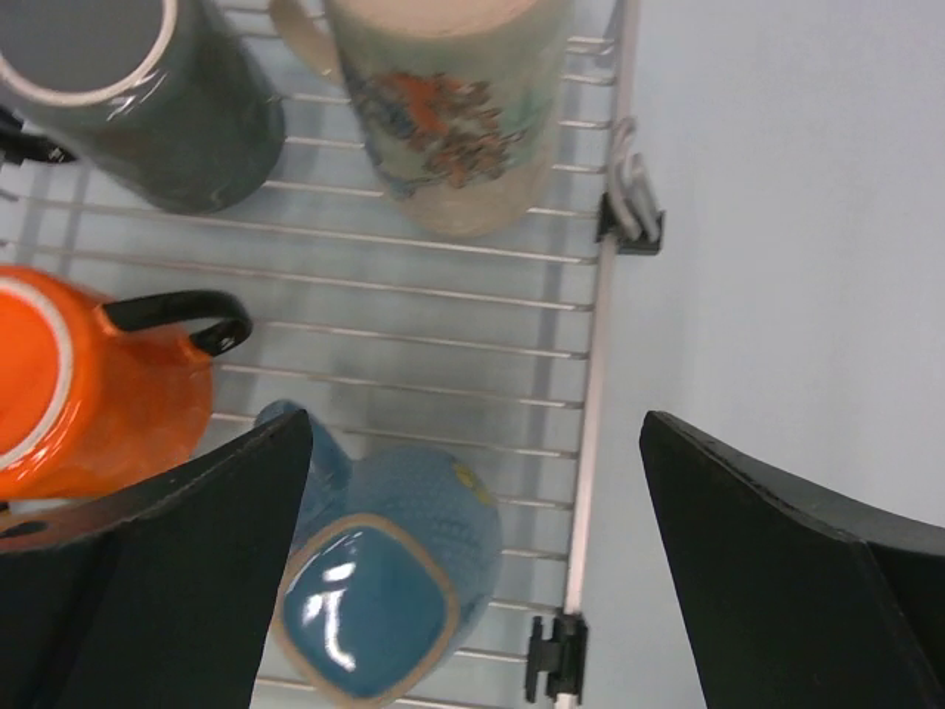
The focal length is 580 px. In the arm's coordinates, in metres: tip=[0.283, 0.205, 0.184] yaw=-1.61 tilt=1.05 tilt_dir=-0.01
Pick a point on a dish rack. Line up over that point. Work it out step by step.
Dish rack: pixel (464, 347)
Spot straight below the gripper: (491, 439)
Gap right in the picture ≈ -0.015 m
Gap up in the picture ≈ 0.048 m
Picture right, in the arm's axes = (cos(yaw), sin(yaw)) = (cos(-1.61), sin(-1.61)) = (-0.039, -0.999)
Picture up, in the arm's axes = (-sin(yaw), cos(yaw)) = (0.999, -0.039)
Move = gap right × picture right + gap up × picture up = -0.015 × (-0.039, -0.999) + 0.048 × (0.999, -0.039) = (0.049, 0.013) m
Target = tip + move = (0.283, 0.205) + (0.049, 0.013) = (0.332, 0.218) m
Length of the move = √(0.049² + 0.013²) = 0.051 m
Already lined up (within 0.02 m)? 0.051 ≥ 0.02, so no
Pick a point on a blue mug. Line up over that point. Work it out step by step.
Blue mug: pixel (394, 554)
Spot straight below the gripper: (491, 439)
Gap right in the picture ≈ -0.024 m
Gap up in the picture ≈ -0.036 m
Picture right, in the arm's axes = (cos(yaw), sin(yaw)) = (cos(-1.61), sin(-1.61)) = (-0.039, -0.999)
Picture up, in the arm's axes = (-sin(yaw), cos(yaw)) = (0.999, -0.039)
Move = gap right × picture right + gap up × picture up = -0.024 × (-0.039, -0.999) + (-0.036) × (0.999, -0.039) = (-0.035, 0.025) m
Target = tip + move = (0.283, 0.205) + (-0.035, 0.025) = (0.248, 0.230) m
Length of the move = √((-0.035)² + 0.025²) = 0.043 m
Already lined up (within 0.02 m)? 0.043 ≥ 0.02, so no
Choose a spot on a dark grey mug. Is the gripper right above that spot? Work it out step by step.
Dark grey mug: pixel (145, 87)
Spot straight below the gripper: (491, 439)
Gap right in the picture ≈ -0.118 m
Gap up in the picture ≈ 0.118 m
Picture right, in the arm's axes = (cos(yaw), sin(yaw)) = (cos(-1.61), sin(-1.61)) = (-0.039, -0.999)
Picture up, in the arm's axes = (-sin(yaw), cos(yaw)) = (0.999, -0.039)
Move = gap right × picture right + gap up × picture up = -0.118 × (-0.039, -0.999) + 0.118 × (0.999, -0.039) = (0.122, 0.113) m
Target = tip + move = (0.283, 0.205) + (0.122, 0.113) = (0.405, 0.318) m
Length of the move = √(0.122² + 0.113²) = 0.166 m
Lined up (within 0.02 m)? 0.166 ≥ 0.02, so no
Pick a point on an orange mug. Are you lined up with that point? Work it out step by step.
Orange mug: pixel (107, 384)
Spot straight below the gripper: (491, 439)
Gap right in the picture ≈ -0.131 m
Gap up in the picture ≈ 0.015 m
Picture right, in the arm's axes = (cos(yaw), sin(yaw)) = (cos(-1.61), sin(-1.61)) = (-0.039, -0.999)
Picture up, in the arm's axes = (-sin(yaw), cos(yaw)) = (0.999, -0.039)
Move = gap right × picture right + gap up × picture up = -0.131 × (-0.039, -0.999) + 0.015 × (0.999, -0.039) = (0.020, 0.130) m
Target = tip + move = (0.283, 0.205) + (0.020, 0.130) = (0.303, 0.335) m
Length of the move = √(0.020² + 0.130²) = 0.132 m
Lined up (within 0.02 m)? 0.132 ≥ 0.02, so no
